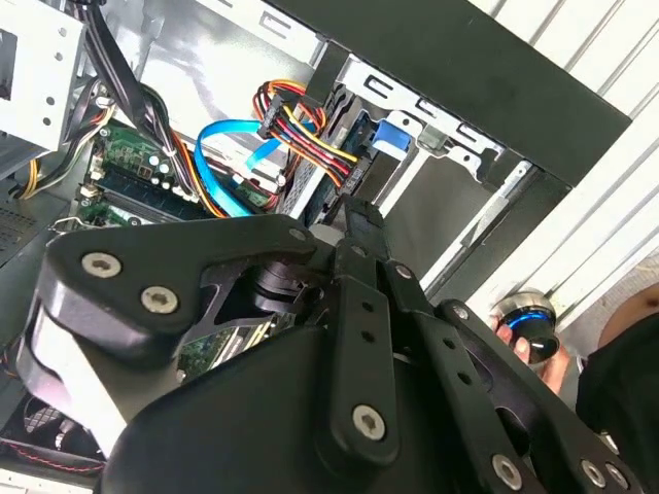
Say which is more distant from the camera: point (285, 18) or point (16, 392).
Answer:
point (16, 392)
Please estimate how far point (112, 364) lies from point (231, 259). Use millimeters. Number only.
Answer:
33
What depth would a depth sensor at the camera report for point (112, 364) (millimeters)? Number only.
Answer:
66
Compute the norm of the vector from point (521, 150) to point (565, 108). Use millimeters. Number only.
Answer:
24
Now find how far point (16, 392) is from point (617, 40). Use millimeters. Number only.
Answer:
581
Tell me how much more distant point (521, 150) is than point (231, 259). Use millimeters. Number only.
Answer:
89
